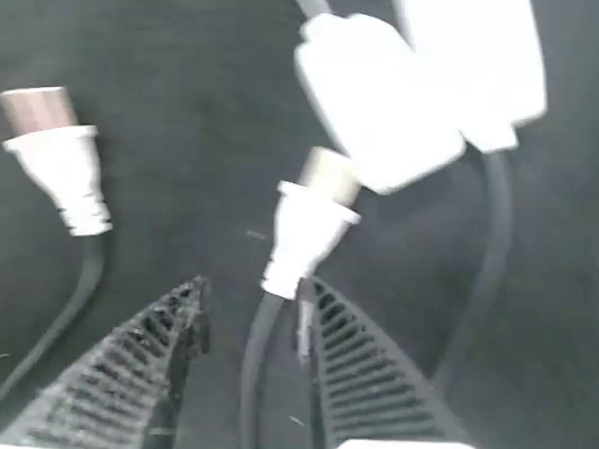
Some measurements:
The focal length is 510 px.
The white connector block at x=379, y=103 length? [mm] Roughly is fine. Roughly 66 millimetres.
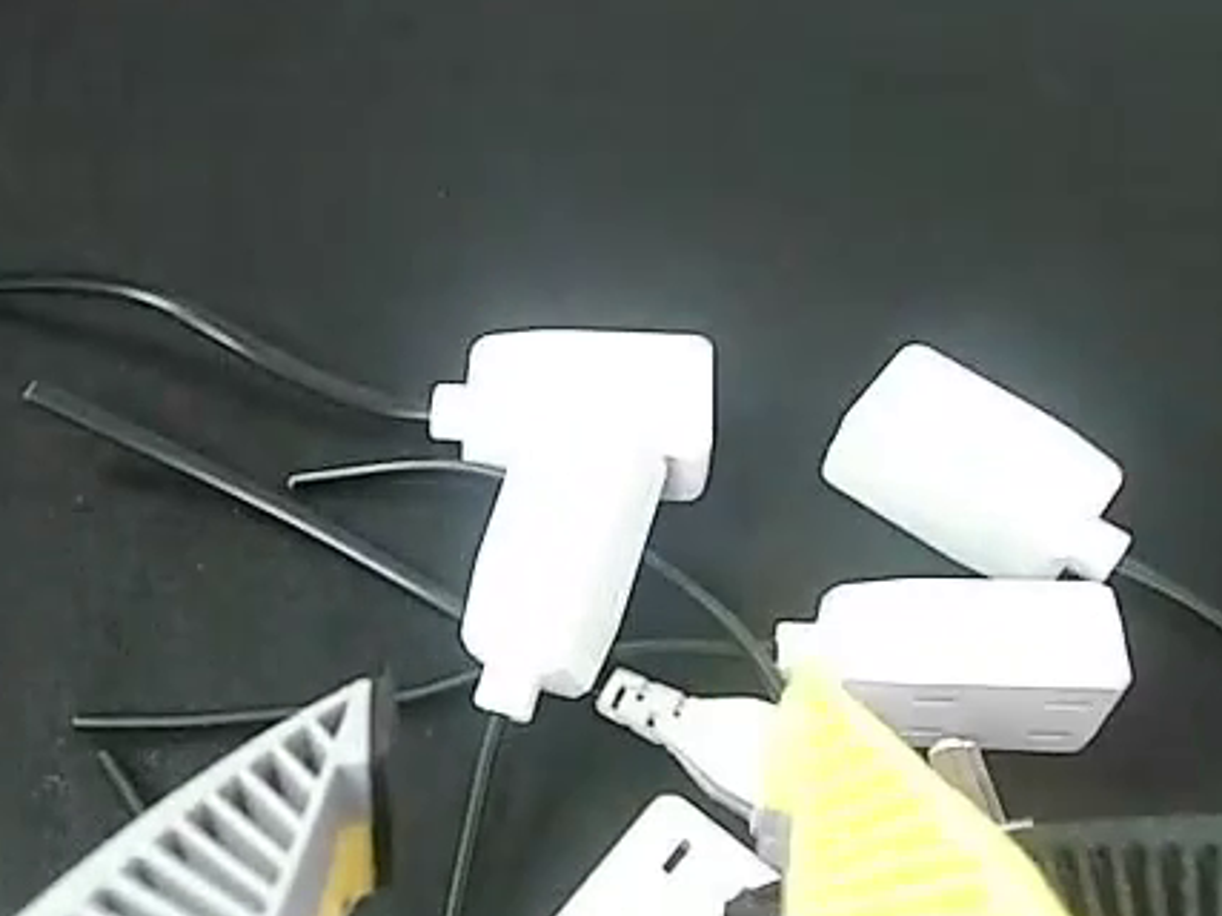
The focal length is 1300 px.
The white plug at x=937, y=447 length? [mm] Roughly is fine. Roughly 56 millimetres.
